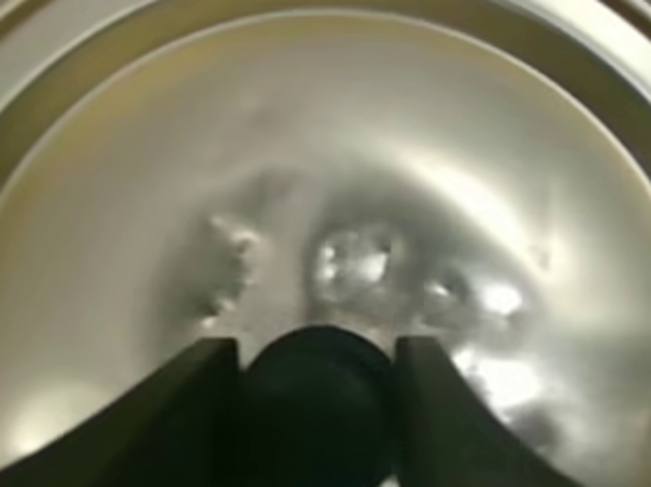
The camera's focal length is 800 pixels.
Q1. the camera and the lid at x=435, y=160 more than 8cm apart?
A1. Yes.

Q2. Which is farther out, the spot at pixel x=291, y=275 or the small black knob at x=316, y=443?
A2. The spot at pixel x=291, y=275.

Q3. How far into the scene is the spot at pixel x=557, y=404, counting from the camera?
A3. 13.9cm.

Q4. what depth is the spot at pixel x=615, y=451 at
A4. 13.7cm.

